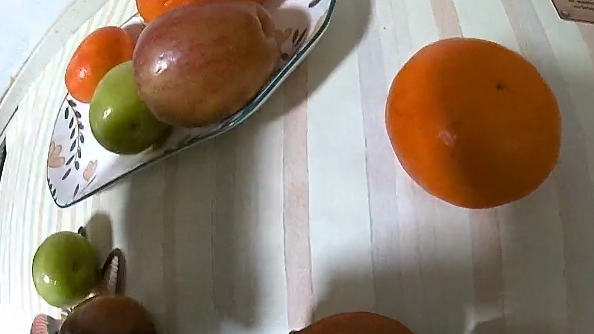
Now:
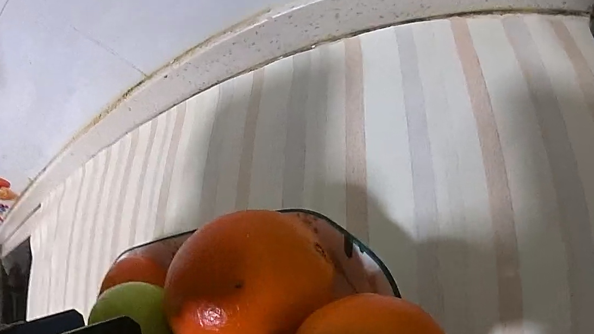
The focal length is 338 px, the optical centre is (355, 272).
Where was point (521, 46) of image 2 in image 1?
out of view
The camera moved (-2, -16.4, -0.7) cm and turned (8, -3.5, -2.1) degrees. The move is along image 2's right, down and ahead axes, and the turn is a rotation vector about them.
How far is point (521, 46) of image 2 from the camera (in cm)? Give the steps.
Match in image 1: out of view, so can't triangulate
Depth by eye ~ 17.1 cm
